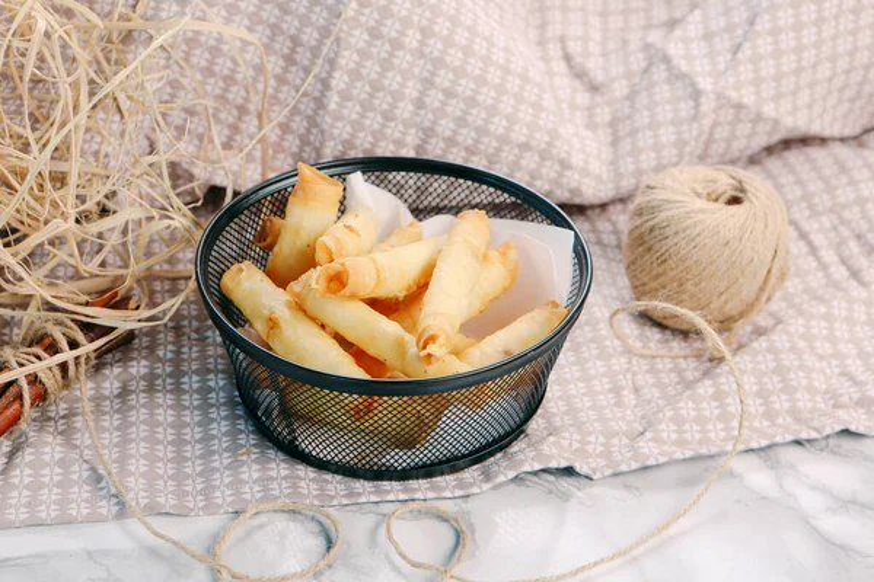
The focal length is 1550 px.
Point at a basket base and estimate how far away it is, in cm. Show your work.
Pixel: (389, 473)
Edges: (258, 429), (506, 447)
Span in the image = √((506 − 258)² + (447 − 429)²) = 249 px
Real span ≈ 12.6 cm
Distance = focal length × real span / span in the image = 1550 × 12.6 / 249 = 78.4 cm
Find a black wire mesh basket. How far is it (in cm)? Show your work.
Pixel: (385, 405)
Edges: (210, 317), (554, 361)
Span in the image = √((554 − 210)² + (361 − 317)²) = 347 px
Real span ≈ 17.3 cm
Distance = focal length × real span / span in the image = 1550 × 17.3 / 347 = 77.3 cm
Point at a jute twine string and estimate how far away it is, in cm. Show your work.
Pixel: (707, 246)
Edges: (697, 354), (713, 166)
Span in the image = √((713 − 697)² + (354 − 166)²) = 189 px
Real span ≈ 10.7 cm
Distance = focal length × real span / span in the image = 1550 × 10.7 / 189 = 87.8 cm
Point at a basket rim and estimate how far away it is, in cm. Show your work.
Pixel: (389, 383)
Edges: (197, 278), (590, 275)
Span in the image = √((590 − 197)² + (278 − 275)²) = 393 px
Real span ≈ 19.1 cm
Distance = focal length × real span / span in the image = 1550 × 19.1 / 393 = 75.3 cm
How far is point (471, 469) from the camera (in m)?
0.792
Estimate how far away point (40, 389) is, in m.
0.808
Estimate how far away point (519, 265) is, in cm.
83.6
